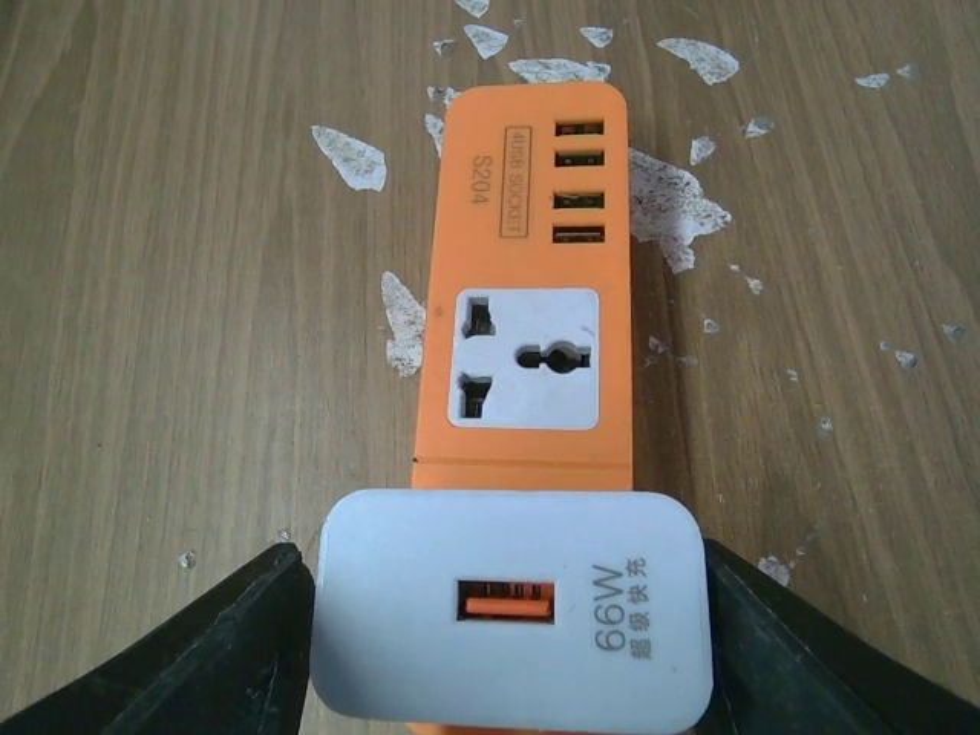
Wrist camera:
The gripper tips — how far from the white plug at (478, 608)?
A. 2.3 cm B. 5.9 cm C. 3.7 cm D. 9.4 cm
A.
